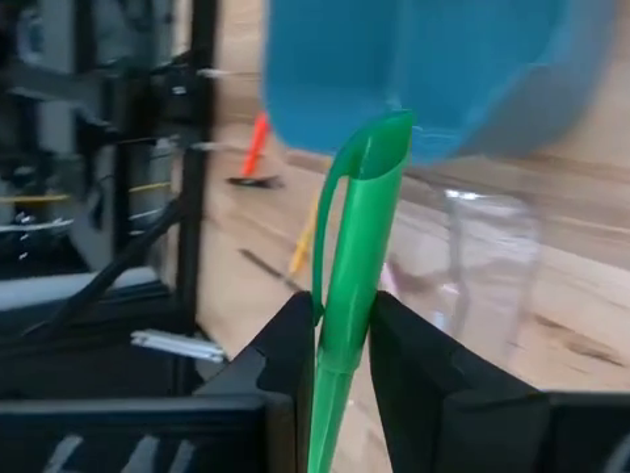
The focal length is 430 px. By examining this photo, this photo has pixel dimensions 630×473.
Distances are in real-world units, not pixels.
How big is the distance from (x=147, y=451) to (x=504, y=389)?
0.161ft

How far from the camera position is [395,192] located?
0.094 m

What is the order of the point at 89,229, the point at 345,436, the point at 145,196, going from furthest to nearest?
1. the point at 89,229
2. the point at 145,196
3. the point at 345,436

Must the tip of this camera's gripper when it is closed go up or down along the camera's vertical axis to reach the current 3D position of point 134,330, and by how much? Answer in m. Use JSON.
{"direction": "down", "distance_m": 0.138}

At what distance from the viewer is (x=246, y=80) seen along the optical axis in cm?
56.1

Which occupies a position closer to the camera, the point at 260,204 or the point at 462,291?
the point at 462,291

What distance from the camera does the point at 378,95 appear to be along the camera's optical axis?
35.3 centimetres

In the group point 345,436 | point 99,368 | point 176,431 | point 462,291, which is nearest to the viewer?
point 176,431

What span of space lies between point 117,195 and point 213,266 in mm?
498

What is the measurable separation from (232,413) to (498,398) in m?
0.041

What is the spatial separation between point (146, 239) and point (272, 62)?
46.4 cm

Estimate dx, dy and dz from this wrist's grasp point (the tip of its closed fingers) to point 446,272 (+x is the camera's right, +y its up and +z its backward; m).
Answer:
(0.094, -0.009, -0.223)

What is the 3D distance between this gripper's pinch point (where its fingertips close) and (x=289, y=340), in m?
0.035

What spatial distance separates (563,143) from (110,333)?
26.39 inches

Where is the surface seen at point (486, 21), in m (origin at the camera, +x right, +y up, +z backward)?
(0.118, 0.148, -0.294)

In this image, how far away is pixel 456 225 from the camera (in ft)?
1.064

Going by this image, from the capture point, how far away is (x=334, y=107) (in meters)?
0.326

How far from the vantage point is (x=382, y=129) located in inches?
3.57

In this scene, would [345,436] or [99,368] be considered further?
[99,368]

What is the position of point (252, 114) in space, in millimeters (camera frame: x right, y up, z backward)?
(-82, 158, -554)

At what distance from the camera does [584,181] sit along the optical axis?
25.5 centimetres

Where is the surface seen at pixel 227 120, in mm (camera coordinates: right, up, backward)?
(-127, 168, -613)

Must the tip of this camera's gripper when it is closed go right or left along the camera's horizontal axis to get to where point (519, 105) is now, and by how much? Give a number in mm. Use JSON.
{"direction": "right", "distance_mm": 84}

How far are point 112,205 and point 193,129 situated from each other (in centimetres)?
49.2

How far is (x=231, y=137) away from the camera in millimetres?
605

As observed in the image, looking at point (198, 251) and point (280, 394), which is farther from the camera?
point (198, 251)

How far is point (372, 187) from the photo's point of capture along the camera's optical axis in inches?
3.62
